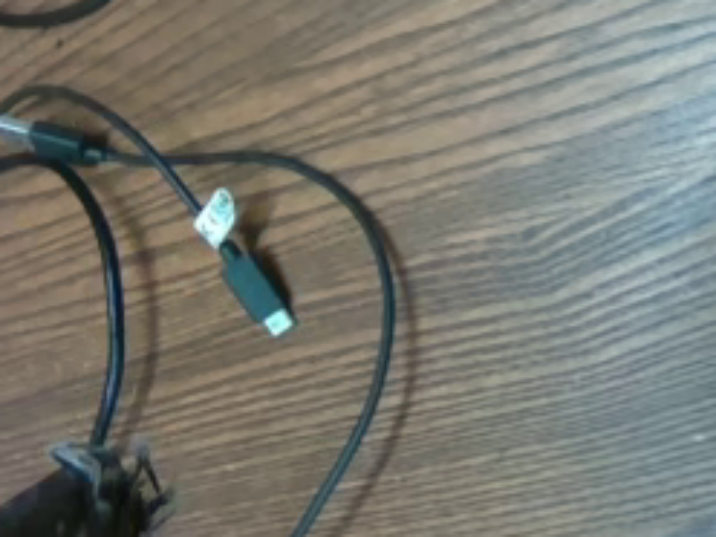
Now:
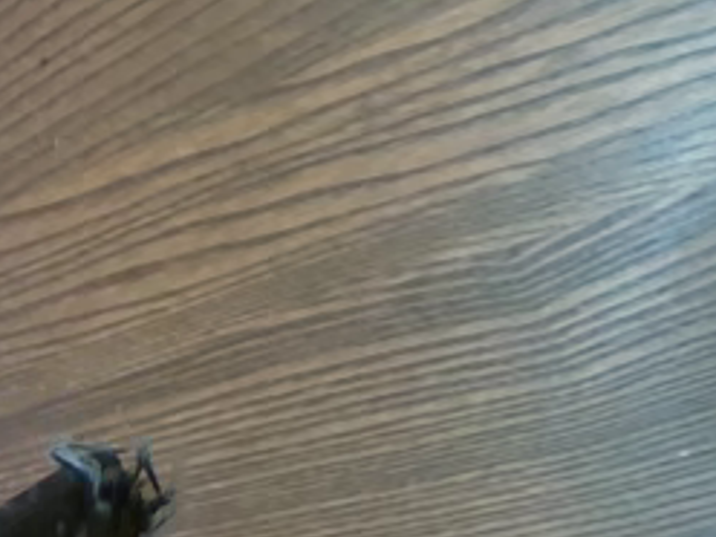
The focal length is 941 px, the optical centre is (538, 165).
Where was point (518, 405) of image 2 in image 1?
[532, 388]
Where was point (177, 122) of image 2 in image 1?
[192, 104]
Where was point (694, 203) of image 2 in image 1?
[711, 186]
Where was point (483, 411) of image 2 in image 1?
[497, 394]
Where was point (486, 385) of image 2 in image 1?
[500, 368]
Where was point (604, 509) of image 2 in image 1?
[619, 493]
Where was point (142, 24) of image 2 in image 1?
[158, 6]
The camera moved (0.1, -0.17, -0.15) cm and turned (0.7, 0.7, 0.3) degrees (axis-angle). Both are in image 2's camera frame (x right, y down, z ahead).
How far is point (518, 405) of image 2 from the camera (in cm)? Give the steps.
Match in image 1: (532, 388)
Lens distortion: small
With the camera's turn undone = (532, 388) rotated by (-0.7, -0.7, -0.3) degrees = (522, 400)
Disparity in y = 400 − 405 = -5 px, too small to triangulate
Estimated depth ≈ 27.4 cm
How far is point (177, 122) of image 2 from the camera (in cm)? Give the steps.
Match in image 1: (192, 104)
Lens distortion: small
With the camera's turn undone = (192, 104) rotated by (-0.7, -0.7, -0.3) degrees = (179, 117)
Disparity in y = 117 − 122 = -5 px, too small to triangulate
Estimated depth ≈ 31.3 cm
